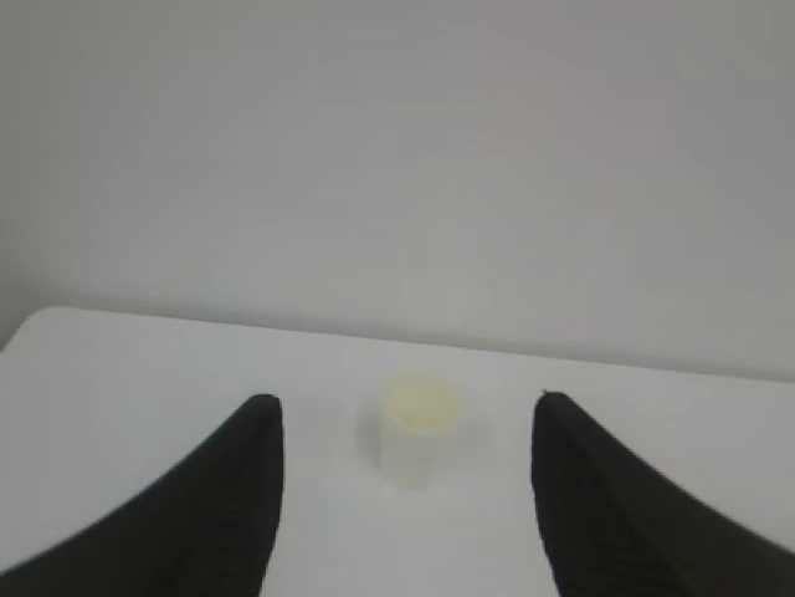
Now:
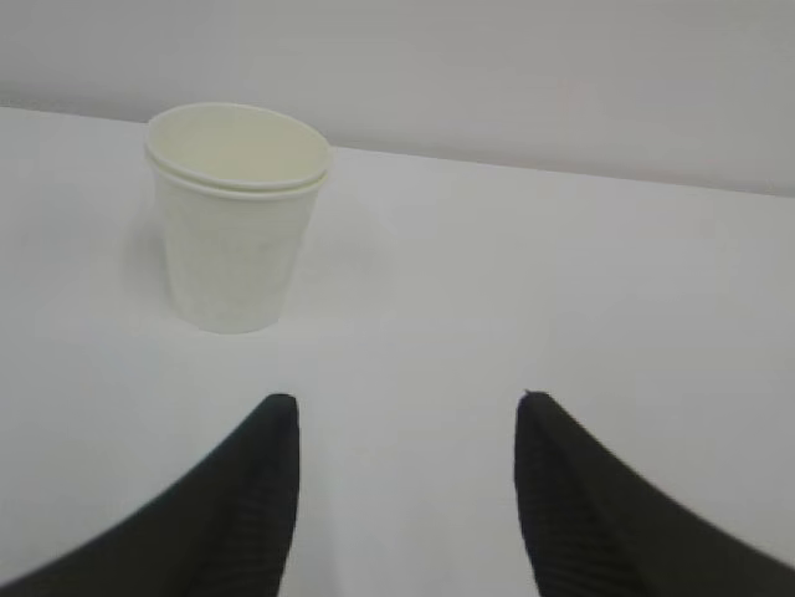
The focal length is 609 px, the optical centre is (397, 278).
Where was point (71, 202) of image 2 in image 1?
[327, 406]
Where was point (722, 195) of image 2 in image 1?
[755, 396]
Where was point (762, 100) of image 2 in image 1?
[785, 330]
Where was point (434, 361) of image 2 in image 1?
[517, 524]
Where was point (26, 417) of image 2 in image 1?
[325, 538]
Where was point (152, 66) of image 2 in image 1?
[364, 309]
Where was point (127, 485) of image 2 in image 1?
[369, 578]
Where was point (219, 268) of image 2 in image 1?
[408, 469]
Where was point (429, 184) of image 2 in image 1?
[528, 388]
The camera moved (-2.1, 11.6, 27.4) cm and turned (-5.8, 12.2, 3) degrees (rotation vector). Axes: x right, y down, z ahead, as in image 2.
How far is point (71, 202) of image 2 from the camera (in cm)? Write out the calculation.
Match in image 1: (327, 406)
Lens distortion: small
Without the rotation = (327, 406) rotated by (5.8, -12.2, -3) degrees = (198, 354)
Shift in y = 354 - 202 = 152 px
Pixels from centre = 354 - 278 = 76 px
Depth = (focal length * move down - pixels from centre * move ahead) / shift = (609 * 11.6 - 76 * 27.4) / 152 = (7064.4 - 2082.4) / 152 = 4982 / 152 = 32.8 cm
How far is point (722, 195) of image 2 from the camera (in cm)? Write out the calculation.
Match in image 1: (755, 396)
Lens distortion: small
Without the rotation = (755, 396) rotated by (5.8, -12.2, -3) degrees = (598, 311)
Shift in x = 598 - 722 = -124 px
Pixels from centre = 598 - 397 = 201 px
Depth = (focal length * move right - pixels from centre * move ahead) / shift = (609 * (-2.1) - 201 * 27.4) / (-124) = (-1278.9 - 5507.4) / (-124) = -6786.3 / (-124) = 54.7 cm
